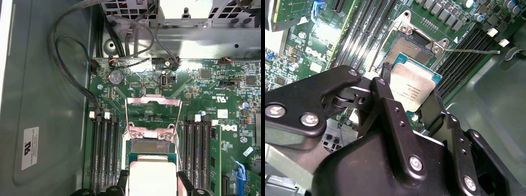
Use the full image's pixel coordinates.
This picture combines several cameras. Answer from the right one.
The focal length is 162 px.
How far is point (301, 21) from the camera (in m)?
0.18
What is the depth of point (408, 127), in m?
0.08
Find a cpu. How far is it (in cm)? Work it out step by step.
Position in the image: (414, 87)
Edge pixels: (390, 73), (428, 95)
Apparent size = √((428 - 390)² + (95 - 73)²) = 44 px
Physical size ≈ 4.1 cm
Distance = focal length × physical size / apparent size = 162 × 4.1 / 44 = 15.1 cm
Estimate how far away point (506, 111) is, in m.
0.16
